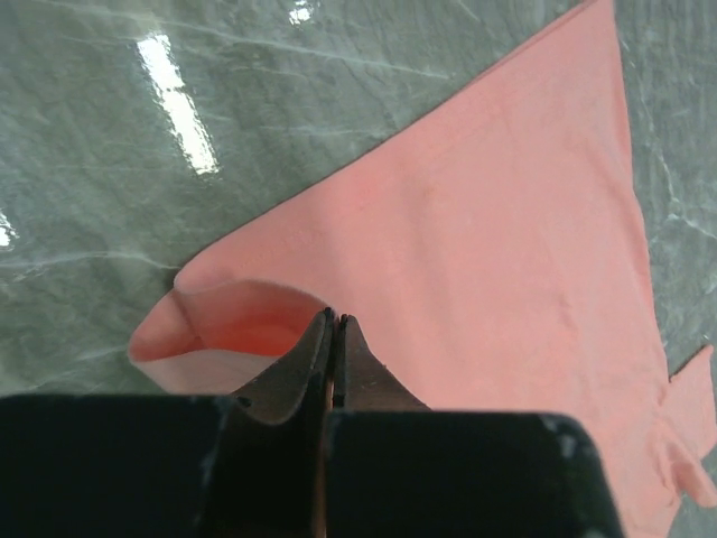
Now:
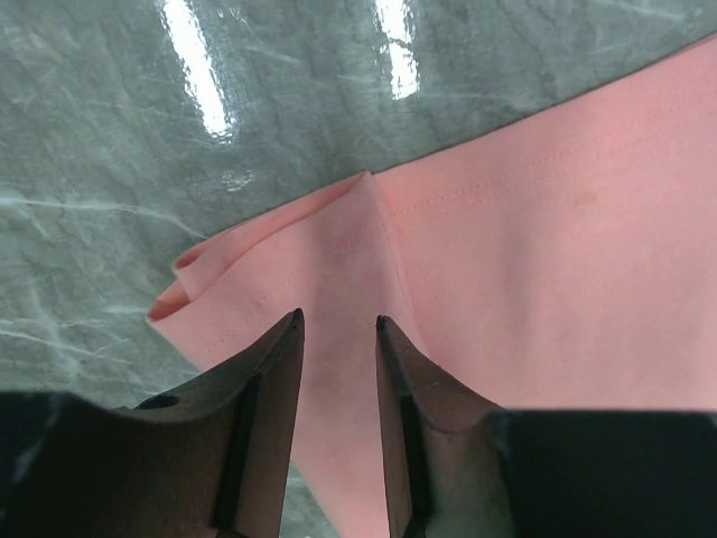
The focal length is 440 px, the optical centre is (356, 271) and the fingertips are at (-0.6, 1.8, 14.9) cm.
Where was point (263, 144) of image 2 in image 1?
[211, 182]
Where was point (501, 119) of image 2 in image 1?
[368, 145]
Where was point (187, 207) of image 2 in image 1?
[153, 244]
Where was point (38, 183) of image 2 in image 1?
[5, 246]
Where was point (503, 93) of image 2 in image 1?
[365, 128]
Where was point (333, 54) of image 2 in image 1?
[253, 112]
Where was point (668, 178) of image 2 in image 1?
[468, 171]
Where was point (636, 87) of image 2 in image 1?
[437, 118]
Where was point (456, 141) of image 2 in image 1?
[345, 163]
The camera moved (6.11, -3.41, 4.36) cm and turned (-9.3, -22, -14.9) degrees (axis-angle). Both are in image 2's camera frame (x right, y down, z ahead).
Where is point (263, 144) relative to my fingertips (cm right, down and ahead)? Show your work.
Same point in image 1: (211, 182)
Lens distortion: small
With the camera's turn undone = (211, 182) rotated by (9.3, 22, 14.9) degrees = (418, 96)
Parallax in x = 418 − 263 = 155 px
Pixels from centre = 418 − 356 = 62 px
Depth = (focal length × move right − pixels from centre × move ahead) / parallax = (440 × 6.11 − 62 × 4.36) / 155 = (2688.4 − 270.32) / 155 = 2418.08 / 155 = 15.6 cm
Right of the camera = (x − centre x) × depth / focal length = (263 − 356) × 15.6 / 440 = -3.3 cm
Down from the camera = (y − centre y) × depth / focal length = (144 − 271) × 15.6 / 440 = -4.5 cm
Offset = (right, down, depth) − fingertips = (-3.3, -4.5, 15.6) − (-0.6, 1.8, 14.9) = (-2.7, -6.3, 0.7) cm
Would closing now pinch that exact spot? no
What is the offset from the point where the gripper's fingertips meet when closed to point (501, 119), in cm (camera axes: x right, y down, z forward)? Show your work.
Same point in image 1: (368, 145)
Lens distortion: small
With the camera's turn undone = (368, 145) rotated by (9.3, 22, 14.9) degrees = (604, 77)
Parallax in x = 604 − 501 = 103 px
Pixels from centre = 604 − 356 = 248 px
Depth = (focal length × move right − pixels from centre × move ahead) / parallax = (440 × 6.11 − 248 × 4.36) / 103 = (2688.4 − 1081.28) / 103 = 1607.12 / 103 = 15.6 cm
Right of the camera = (x − centre x) × depth / focal length = (501 − 356) × 15.6 / 440 = 5.1 cm
Down from the camera = (y − centre y) × depth / focal length = (119 − 271) × 15.6 / 440 = -5.4 cm
Offset = (right, down, depth) − fingertips = (5.1, -5.4, 15.6) − (-0.6, 1.8, 14.9) = (5.7, -7.2, 0.7) cm
Would closing now pinch that exact spot? no
